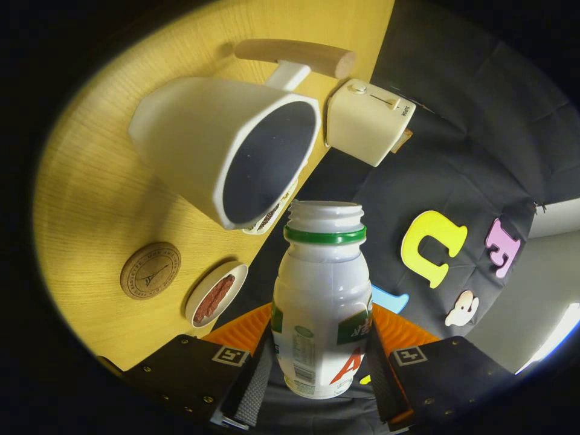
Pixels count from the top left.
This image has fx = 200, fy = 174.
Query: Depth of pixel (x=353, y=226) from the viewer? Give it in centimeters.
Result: 8.7 cm.
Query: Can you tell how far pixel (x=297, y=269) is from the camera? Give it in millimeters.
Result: 90 mm.
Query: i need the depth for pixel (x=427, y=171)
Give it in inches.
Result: 27.1 in.
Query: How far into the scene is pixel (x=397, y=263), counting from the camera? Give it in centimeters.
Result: 67.6 cm.
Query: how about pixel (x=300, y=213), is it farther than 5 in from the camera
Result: No.
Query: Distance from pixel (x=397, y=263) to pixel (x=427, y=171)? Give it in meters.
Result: 0.478 m.
